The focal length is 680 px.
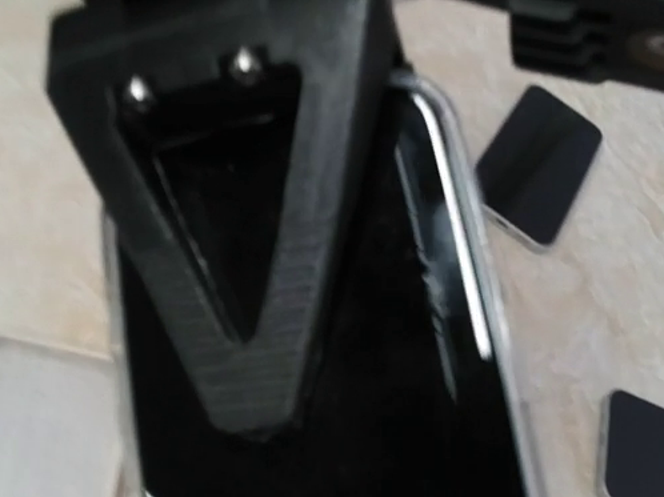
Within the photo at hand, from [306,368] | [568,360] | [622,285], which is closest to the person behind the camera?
[306,368]

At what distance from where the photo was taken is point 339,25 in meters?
0.11

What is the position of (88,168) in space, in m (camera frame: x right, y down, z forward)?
(-0.045, -0.015, 0.121)

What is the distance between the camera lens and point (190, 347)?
0.12 metres

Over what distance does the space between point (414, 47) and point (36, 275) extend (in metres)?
0.32

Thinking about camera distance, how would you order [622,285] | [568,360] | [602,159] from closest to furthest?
[568,360] < [622,285] < [602,159]

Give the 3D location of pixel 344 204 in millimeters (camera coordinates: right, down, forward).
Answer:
(2, -7, 115)

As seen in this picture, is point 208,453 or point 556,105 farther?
point 556,105

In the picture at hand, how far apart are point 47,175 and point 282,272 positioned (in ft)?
0.87

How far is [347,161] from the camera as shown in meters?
0.11

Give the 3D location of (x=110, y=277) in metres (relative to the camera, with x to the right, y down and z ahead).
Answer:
(-0.045, 0.006, 0.132)

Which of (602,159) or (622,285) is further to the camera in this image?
(602,159)

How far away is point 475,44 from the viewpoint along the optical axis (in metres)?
0.52

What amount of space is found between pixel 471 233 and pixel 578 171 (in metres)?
0.39

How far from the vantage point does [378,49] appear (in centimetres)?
11.8

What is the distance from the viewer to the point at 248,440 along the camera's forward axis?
0.12 m

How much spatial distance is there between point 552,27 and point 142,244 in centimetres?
8.9

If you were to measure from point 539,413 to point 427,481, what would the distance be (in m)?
0.27

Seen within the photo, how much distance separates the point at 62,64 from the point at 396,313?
77 millimetres

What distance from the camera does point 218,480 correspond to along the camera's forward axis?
0.387 feet

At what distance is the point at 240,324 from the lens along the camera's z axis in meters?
0.12

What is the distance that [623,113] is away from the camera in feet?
1.80

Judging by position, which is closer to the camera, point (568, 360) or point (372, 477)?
point (372, 477)
